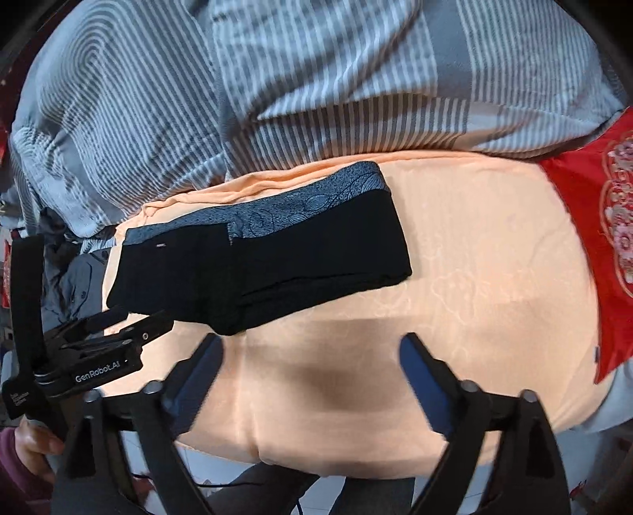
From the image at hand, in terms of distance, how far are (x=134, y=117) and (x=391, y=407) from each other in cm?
57.1

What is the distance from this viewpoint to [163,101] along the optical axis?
254 millimetres

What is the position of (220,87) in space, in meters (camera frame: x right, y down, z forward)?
(-0.123, -0.244, 0.243)

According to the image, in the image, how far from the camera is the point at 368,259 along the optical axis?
264 mm

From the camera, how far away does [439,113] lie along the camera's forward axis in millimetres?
247

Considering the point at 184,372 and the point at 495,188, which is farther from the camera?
the point at 495,188

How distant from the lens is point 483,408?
0.057 metres

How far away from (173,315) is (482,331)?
0.451 metres

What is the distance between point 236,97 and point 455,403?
368 millimetres

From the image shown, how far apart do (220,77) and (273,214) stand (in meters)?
0.216

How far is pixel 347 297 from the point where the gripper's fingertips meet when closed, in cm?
17.6

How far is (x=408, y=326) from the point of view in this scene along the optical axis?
26.9 centimetres

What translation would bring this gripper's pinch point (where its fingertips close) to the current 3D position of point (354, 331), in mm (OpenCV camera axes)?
(51, 38, 157)

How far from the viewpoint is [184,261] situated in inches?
14.50

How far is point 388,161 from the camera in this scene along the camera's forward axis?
1.130 ft

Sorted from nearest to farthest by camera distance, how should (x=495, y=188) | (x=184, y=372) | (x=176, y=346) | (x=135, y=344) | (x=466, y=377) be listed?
(x=184, y=372) < (x=135, y=344) < (x=466, y=377) < (x=495, y=188) < (x=176, y=346)

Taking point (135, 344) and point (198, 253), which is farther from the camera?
point (198, 253)

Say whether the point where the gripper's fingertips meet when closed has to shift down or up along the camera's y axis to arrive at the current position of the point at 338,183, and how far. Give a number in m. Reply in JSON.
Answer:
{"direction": "up", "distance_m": 0.149}

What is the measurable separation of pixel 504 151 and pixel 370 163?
238 millimetres

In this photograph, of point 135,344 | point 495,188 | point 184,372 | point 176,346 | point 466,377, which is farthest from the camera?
point 176,346

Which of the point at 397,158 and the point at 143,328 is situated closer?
the point at 143,328

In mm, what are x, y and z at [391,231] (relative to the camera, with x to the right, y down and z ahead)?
(90, -44, 265)

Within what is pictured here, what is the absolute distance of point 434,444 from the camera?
0.725ft

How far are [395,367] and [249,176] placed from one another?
0.365 meters

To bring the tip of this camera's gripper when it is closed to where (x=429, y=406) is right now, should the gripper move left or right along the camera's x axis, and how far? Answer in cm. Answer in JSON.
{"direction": "right", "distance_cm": 4.5}

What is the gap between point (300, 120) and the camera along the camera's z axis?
11.57 inches

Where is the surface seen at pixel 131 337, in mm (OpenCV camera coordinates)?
(-124, 46, 130)
